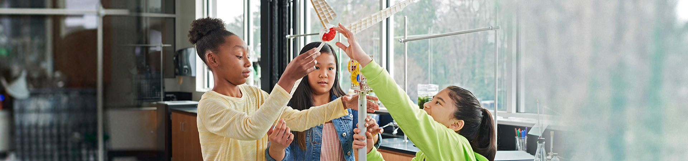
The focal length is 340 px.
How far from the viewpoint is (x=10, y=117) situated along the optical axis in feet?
8.41

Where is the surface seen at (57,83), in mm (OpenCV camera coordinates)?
(-2078, 22, 2484)

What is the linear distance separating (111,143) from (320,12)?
2825mm

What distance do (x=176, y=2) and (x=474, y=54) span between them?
253 cm

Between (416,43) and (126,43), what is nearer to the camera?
(416,43)

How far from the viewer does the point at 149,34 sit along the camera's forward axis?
2.80 meters

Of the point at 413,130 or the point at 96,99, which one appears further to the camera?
the point at 96,99

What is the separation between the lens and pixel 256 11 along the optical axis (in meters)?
2.58

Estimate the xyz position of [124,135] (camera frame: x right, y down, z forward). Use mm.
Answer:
(-1854, 461, 2889)

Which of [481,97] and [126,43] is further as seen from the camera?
[126,43]

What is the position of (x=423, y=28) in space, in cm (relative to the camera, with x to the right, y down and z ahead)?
(40, -26, 172)

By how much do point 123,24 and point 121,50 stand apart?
27cm

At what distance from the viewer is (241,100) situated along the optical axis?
2.81 feet

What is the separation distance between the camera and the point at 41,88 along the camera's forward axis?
2.56m

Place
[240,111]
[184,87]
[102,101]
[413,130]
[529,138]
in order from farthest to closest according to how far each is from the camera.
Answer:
[184,87] → [102,101] → [529,138] → [240,111] → [413,130]

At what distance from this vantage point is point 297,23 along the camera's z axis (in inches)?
82.4

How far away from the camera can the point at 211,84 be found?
301cm

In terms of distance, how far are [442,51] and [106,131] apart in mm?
2571

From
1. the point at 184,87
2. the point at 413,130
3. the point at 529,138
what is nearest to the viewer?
the point at 413,130

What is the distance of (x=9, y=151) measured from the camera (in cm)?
254

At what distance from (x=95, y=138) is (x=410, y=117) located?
113 inches

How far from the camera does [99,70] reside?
2498 mm

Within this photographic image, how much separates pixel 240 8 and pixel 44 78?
152 centimetres
